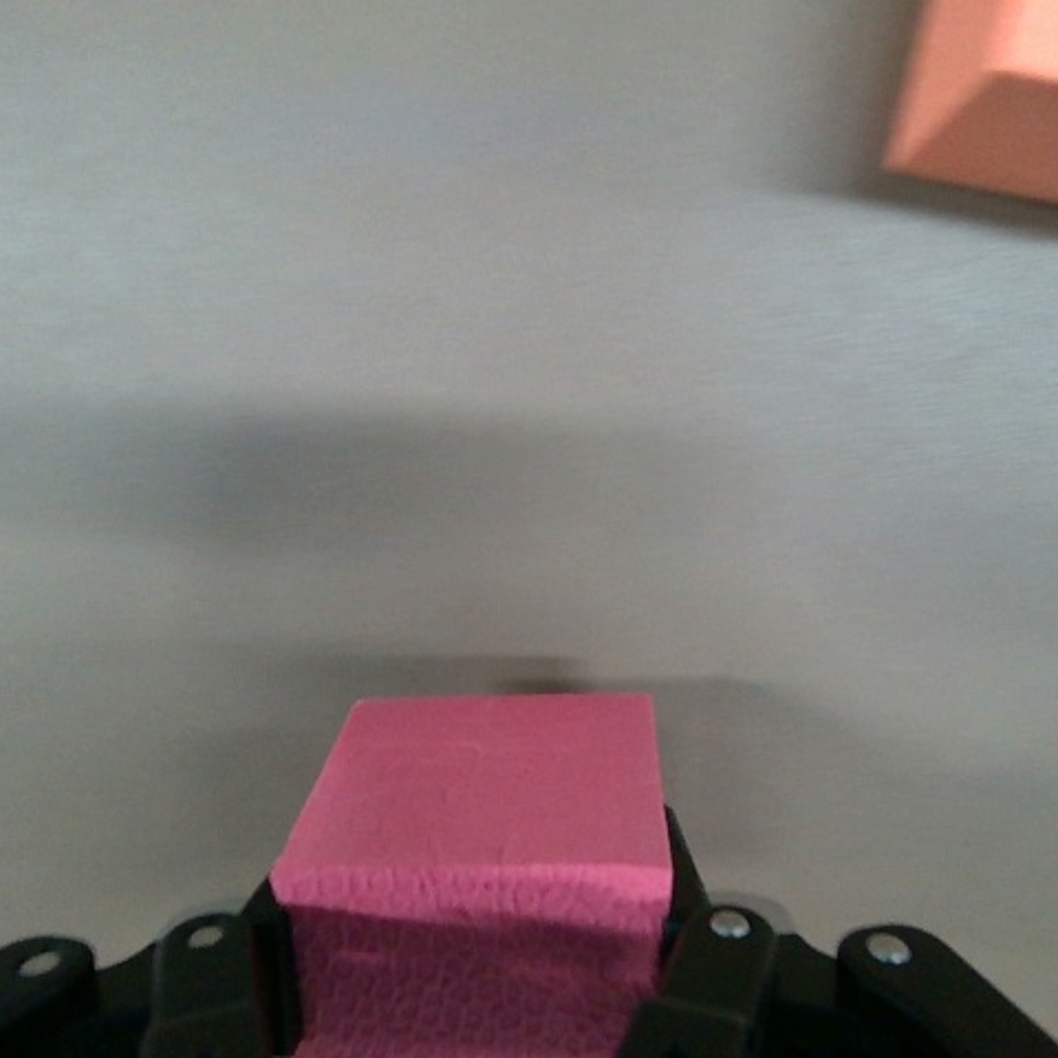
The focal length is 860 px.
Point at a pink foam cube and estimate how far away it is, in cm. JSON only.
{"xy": [472, 871], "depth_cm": 11.6}
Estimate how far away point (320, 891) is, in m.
0.118
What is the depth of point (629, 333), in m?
0.193
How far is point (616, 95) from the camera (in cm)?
18.4
